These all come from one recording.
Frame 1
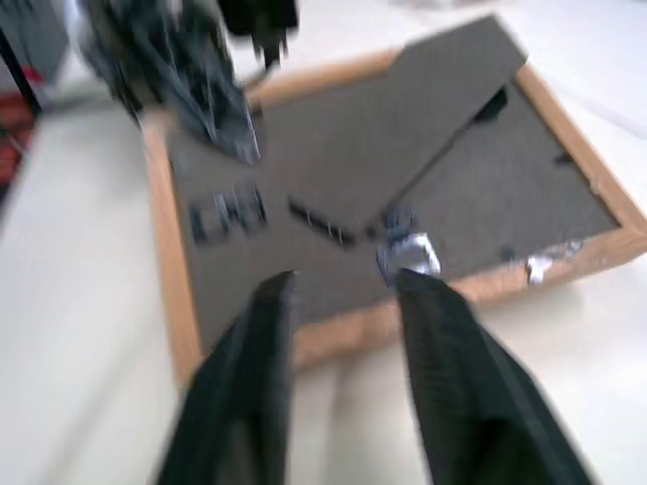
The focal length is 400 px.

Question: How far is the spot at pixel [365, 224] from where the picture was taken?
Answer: 15.5 centimeters.

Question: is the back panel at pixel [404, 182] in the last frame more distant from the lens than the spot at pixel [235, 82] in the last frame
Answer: No.

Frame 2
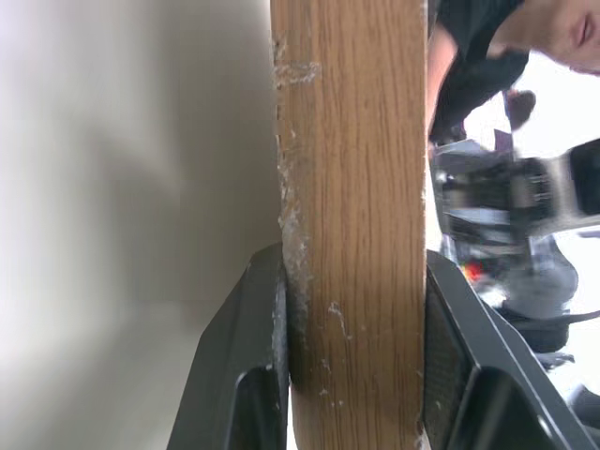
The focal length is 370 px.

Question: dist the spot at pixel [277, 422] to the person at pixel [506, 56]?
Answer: 106.2 centimeters.

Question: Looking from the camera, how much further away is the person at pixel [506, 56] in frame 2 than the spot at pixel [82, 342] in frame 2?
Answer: 80.4 centimeters.

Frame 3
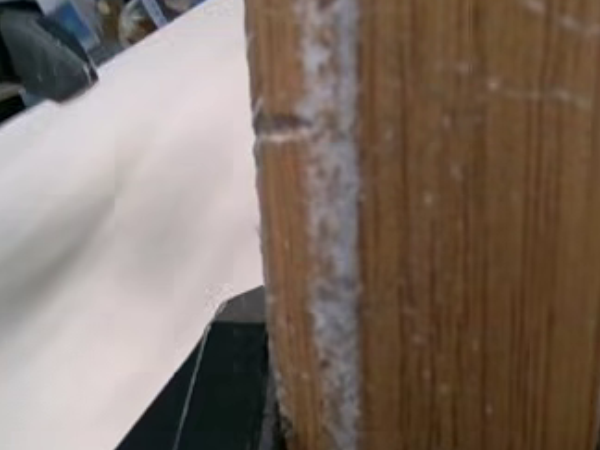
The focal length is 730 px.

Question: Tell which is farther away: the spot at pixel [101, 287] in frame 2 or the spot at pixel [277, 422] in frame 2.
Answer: The spot at pixel [101, 287] in frame 2.

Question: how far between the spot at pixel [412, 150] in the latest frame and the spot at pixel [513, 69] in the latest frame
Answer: 1.0 centimeters.

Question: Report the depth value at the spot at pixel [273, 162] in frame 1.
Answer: 17.8 centimeters.

